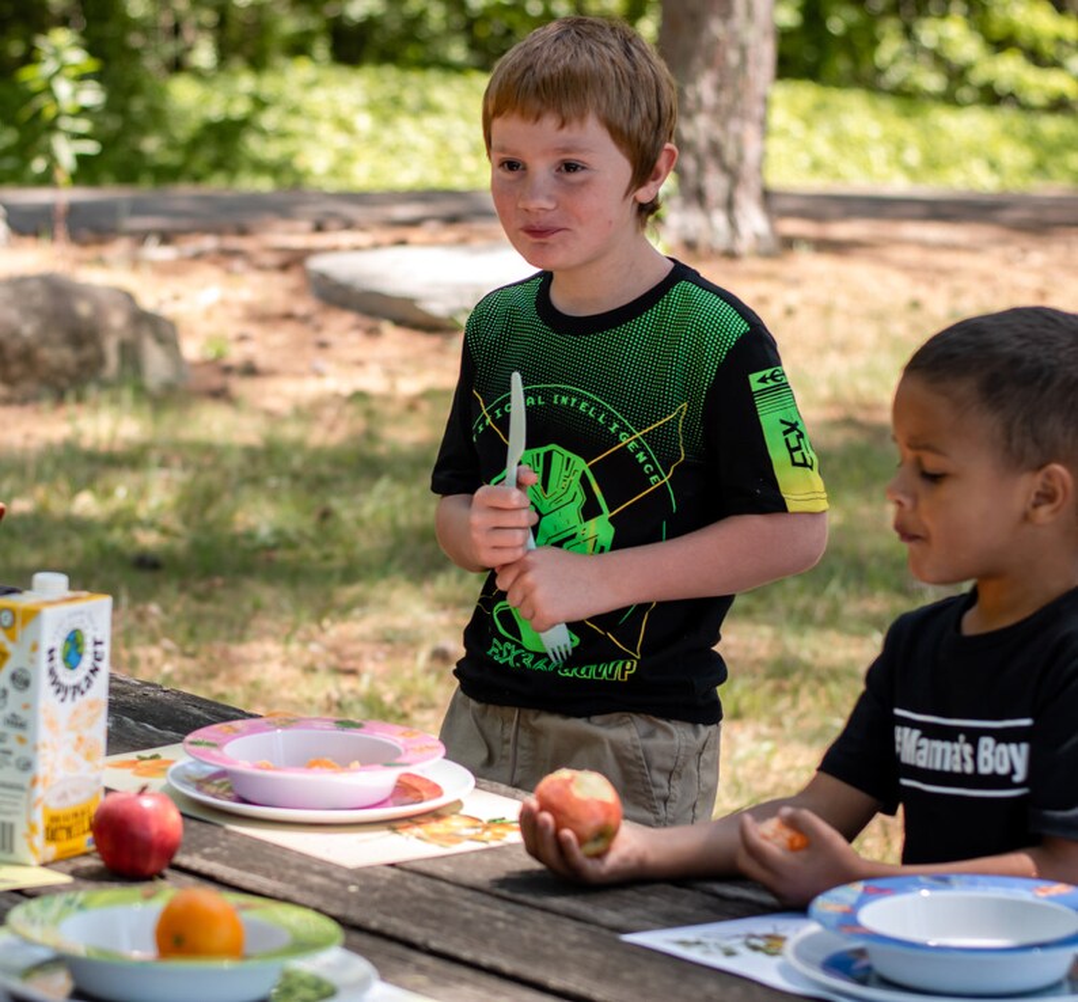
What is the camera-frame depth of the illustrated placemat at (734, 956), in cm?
193.8
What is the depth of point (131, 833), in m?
2.016
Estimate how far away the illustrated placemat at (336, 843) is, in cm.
216.6
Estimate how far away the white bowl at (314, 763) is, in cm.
225.8
